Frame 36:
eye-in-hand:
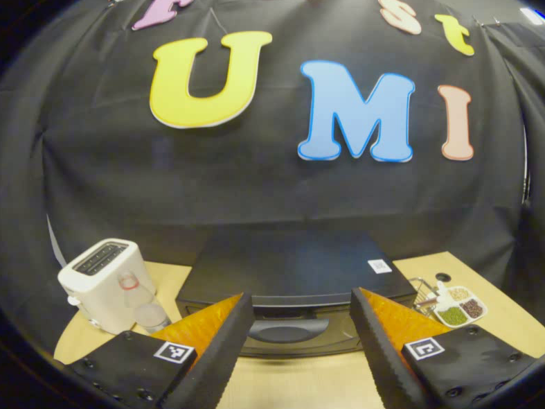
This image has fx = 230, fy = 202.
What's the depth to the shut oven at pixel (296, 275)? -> 32.2 cm
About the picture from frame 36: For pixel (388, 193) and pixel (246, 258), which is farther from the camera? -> Pixel (388, 193)
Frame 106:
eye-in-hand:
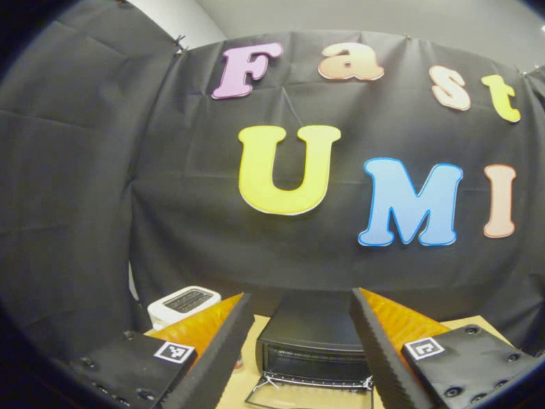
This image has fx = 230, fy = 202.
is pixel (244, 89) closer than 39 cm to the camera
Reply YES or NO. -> NO
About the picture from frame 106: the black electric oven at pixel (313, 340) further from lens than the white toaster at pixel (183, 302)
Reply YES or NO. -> NO
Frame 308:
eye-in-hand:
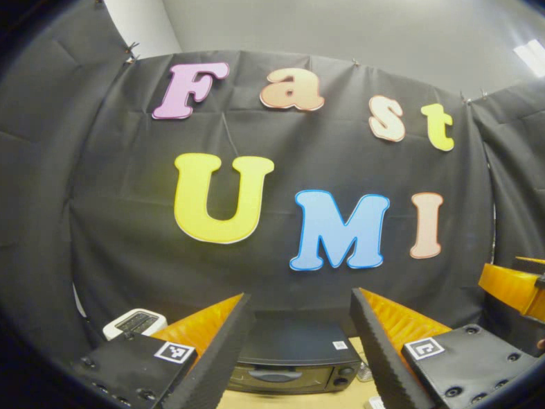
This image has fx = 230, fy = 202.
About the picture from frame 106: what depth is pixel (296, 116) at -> 70.3 cm
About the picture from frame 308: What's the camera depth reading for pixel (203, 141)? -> 61.3 cm
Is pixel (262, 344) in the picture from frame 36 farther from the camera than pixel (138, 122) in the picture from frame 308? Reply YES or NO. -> NO
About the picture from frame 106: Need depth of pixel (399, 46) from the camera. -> 57.4 cm
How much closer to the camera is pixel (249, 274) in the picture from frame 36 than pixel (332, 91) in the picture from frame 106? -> 33.4 cm
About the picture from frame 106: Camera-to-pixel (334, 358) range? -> 31.7 cm
